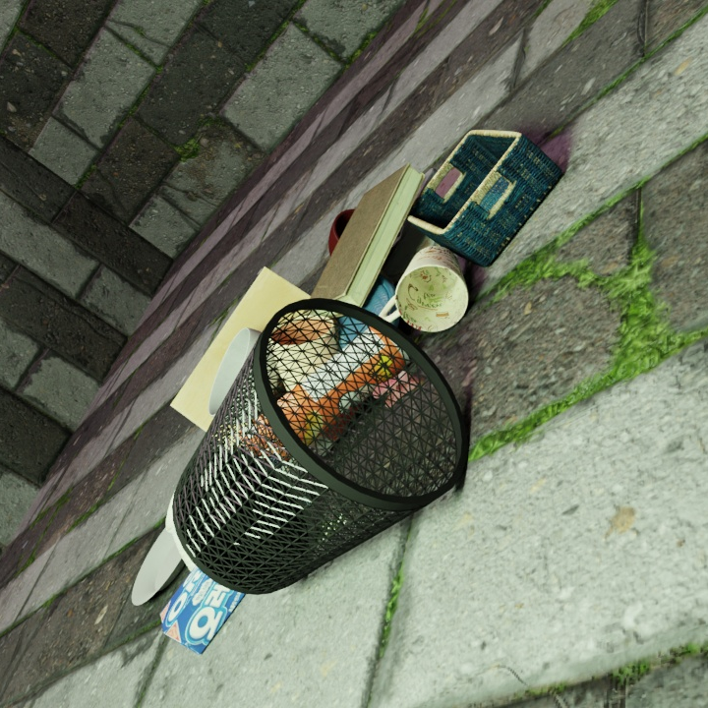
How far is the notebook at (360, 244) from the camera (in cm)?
122.1
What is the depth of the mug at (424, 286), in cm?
105.4
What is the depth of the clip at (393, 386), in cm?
101.5
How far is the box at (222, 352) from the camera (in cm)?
132.2
